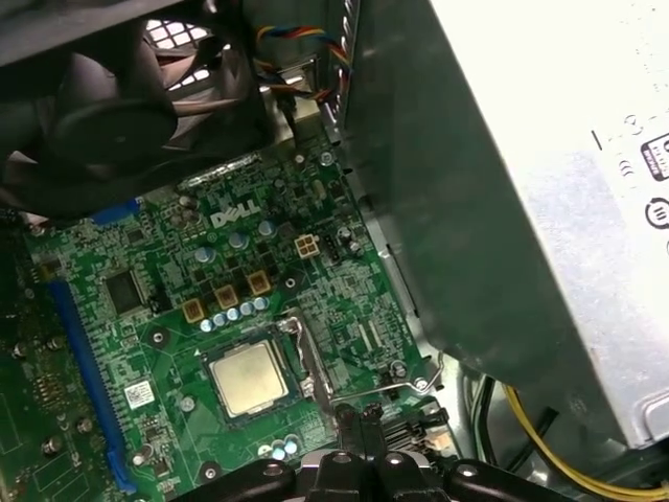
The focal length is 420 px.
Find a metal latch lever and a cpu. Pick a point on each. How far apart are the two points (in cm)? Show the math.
Metal latch lever: at (400, 385), depth ≈ 22.0 cm
Cpu: at (248, 378), depth ≈ 21.2 cm
Difference across the image ≈ 8.0 cm
Depth difference = 22.0 − 21.2 = 0.8 cm
Straight-line distance = √(difference across the image² + depth difference²) = √(8.0² + 0.8²) = 8.0 cm
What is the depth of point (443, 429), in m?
0.206
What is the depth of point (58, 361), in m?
0.190
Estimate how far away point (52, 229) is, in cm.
21.8
